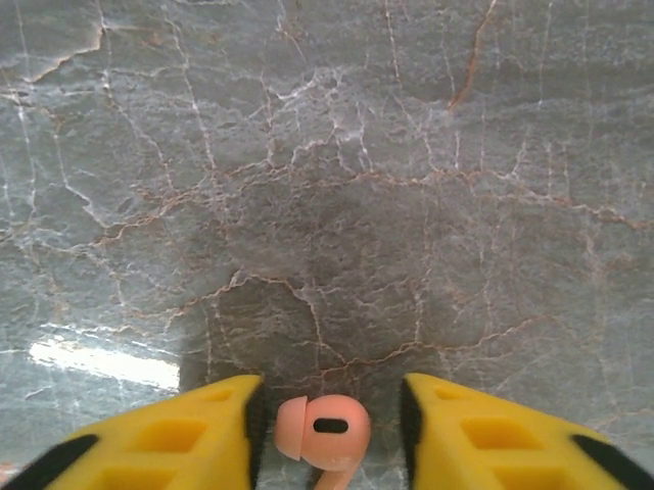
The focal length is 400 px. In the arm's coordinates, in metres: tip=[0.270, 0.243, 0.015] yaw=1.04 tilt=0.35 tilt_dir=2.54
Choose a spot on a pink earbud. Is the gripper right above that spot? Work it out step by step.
Pink earbud: pixel (322, 429)
Going straight down, the gripper lands at: (332, 391)
Gap right in the picture ≈ -0.002 m
Gap up in the picture ≈ -0.004 m
Picture right, in the arm's axes = (cos(yaw), sin(yaw)) = (cos(1.04), sin(1.04)) = (0.506, 0.862)
Picture up, in the arm's axes = (-sin(yaw), cos(yaw)) = (-0.862, 0.506)
Move = gap right × picture right + gap up × picture up = -0.002 × (0.506, 0.862) + (-0.004) × (-0.862, 0.506) = (0.002, -0.004) m
Goal = tip + move = (0.270, 0.243) + (0.002, -0.004) = (0.272, 0.239) m
Distance to move = √(0.002² + (-0.004)²) = 0.004 m
Lined up (within 0.02 m)? 0.004 < 0.02, so yes
